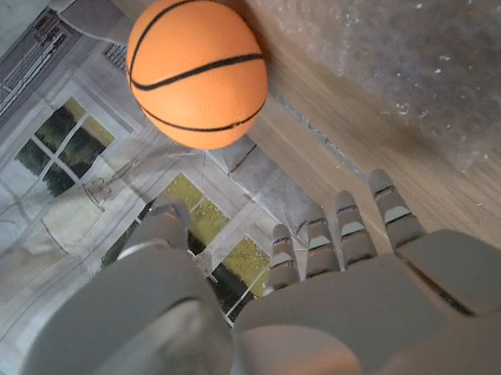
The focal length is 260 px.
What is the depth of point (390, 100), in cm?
16.6
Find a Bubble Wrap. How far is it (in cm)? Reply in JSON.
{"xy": [475, 58], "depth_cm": 11.0}
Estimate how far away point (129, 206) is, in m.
0.55
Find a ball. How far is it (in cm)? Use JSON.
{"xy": [194, 60], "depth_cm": 18.7}
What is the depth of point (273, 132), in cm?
40.9
